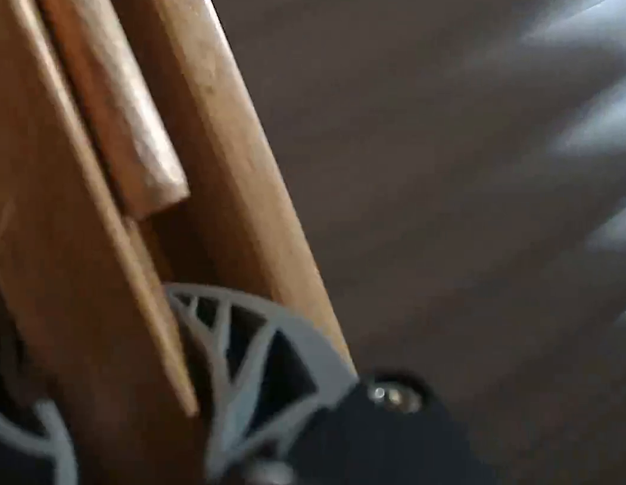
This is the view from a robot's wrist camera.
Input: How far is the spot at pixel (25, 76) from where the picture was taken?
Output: 73 mm
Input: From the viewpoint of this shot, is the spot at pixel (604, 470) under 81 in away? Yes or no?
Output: Yes
